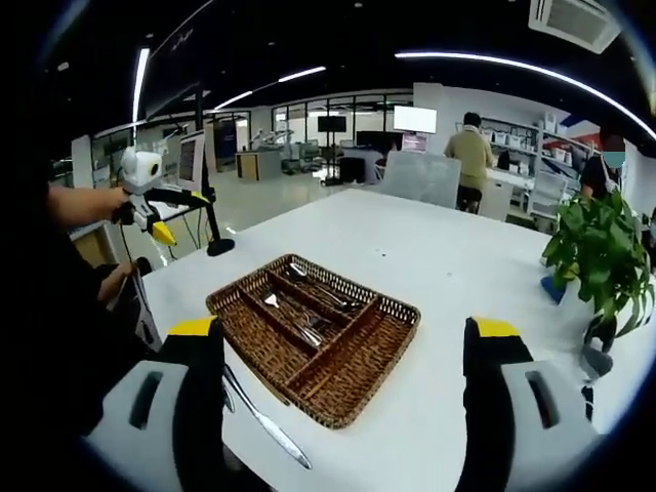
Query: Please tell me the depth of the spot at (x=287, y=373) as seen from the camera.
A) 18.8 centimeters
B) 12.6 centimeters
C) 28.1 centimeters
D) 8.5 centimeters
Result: C) 28.1 centimeters
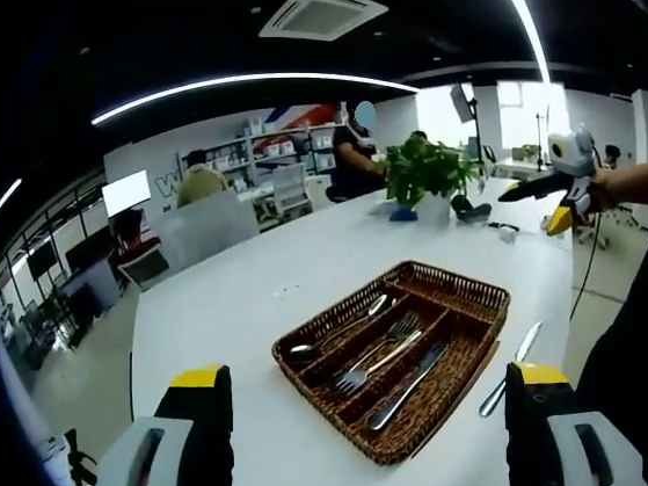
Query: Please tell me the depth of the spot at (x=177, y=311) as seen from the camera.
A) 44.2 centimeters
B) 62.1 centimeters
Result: B) 62.1 centimeters
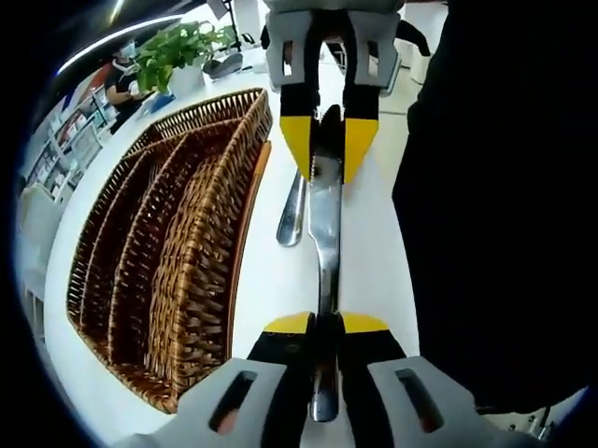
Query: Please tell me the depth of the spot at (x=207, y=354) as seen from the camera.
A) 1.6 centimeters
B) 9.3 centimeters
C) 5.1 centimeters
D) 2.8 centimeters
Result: B) 9.3 centimeters
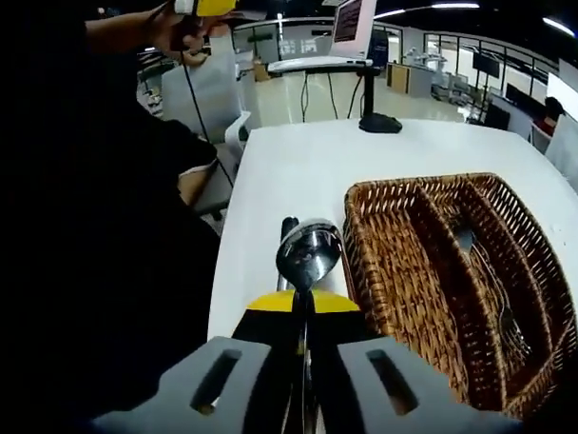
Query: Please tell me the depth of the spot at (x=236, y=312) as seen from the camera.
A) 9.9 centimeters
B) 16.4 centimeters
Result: B) 16.4 centimeters
